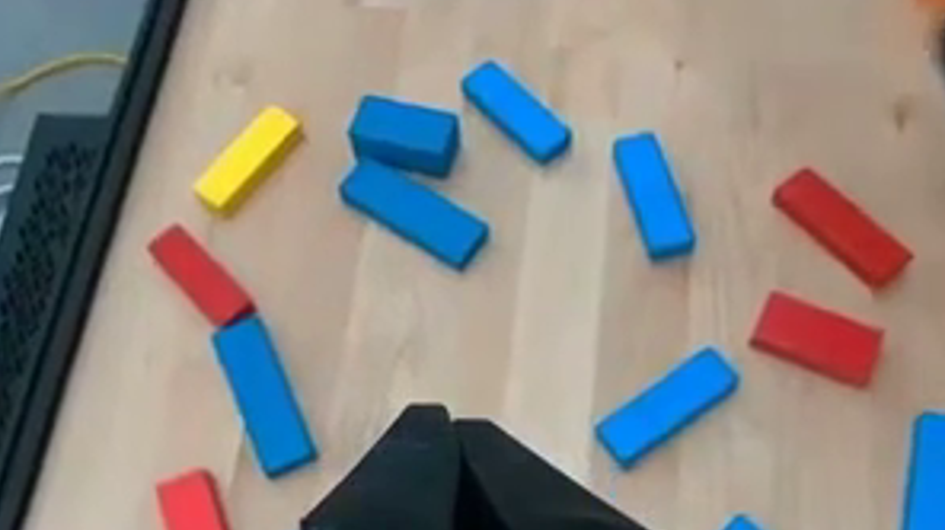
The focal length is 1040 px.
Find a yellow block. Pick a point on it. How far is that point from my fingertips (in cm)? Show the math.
Where the fingertips would meet: pixel (465, 466), depth ~ 11.0 cm
Yellow block: pixel (257, 148), depth ~ 64.8 cm
Forward = object depth - fingertip depth = 64.8 - 11.0 = 53.8 cm
Right of the fingertips ~ -8.0 cm
Down from the fingertips ~ -10.5 cm
Straight-line distance = sqrt(forward**2 + right**2 + down**2) = sqrt(53.8**2 + (-8.0)**2 + (-10.5)**2) = 55.4 cm
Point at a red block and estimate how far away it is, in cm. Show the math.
Pixel: (812, 199)
Opposite edges: (785, 179), (895, 273)
Apparent size = sqrt((895 - 785)**2 + (273 - 179)**2) = 145 px
Physical size ~ 7.7 cm
Distance from the camera = focal length * physical size / apparent size = 1040 * 7.7 / 145 = 55.2 cm
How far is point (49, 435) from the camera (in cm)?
59.7
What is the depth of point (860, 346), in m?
0.535
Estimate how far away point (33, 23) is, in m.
1.909
